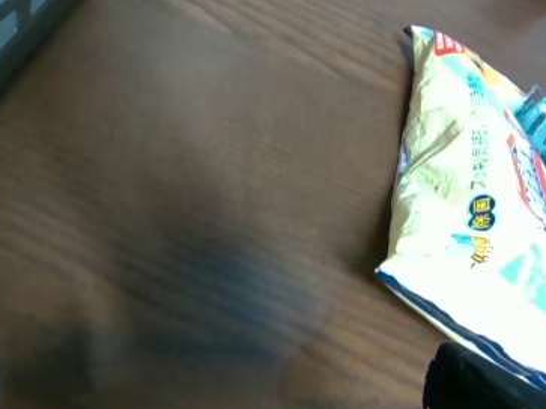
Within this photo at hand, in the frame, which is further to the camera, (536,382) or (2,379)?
(536,382)

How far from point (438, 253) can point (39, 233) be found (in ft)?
0.543

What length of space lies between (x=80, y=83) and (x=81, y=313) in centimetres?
11.7

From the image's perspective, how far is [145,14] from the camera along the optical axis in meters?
0.273

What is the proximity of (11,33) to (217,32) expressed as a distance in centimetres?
13.1

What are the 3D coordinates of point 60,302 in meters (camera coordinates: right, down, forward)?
(-0.083, 0.039, 0.182)

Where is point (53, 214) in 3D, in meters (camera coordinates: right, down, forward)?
(-0.093, 0.004, 0.197)

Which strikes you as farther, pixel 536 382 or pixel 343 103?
pixel 343 103

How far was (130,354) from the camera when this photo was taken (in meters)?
0.184

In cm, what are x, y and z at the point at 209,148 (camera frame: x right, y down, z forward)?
(-3.2, -2.8, 24.4)

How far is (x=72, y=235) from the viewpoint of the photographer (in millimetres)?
196

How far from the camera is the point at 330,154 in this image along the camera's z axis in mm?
272

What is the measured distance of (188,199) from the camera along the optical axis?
0.741ft

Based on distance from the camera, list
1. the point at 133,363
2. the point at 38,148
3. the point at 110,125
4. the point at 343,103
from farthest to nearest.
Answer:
1. the point at 343,103
2. the point at 110,125
3. the point at 38,148
4. the point at 133,363

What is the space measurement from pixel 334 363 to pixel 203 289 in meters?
0.064

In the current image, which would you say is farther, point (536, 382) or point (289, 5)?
point (289, 5)

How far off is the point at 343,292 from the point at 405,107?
0.455 feet

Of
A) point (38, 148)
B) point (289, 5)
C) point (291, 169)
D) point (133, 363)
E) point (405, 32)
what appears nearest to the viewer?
point (133, 363)

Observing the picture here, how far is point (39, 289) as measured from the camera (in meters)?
0.181

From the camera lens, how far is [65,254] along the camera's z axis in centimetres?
19.1

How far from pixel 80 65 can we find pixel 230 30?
97 millimetres

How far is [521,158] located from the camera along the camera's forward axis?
0.266 metres

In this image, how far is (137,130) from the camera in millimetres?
233
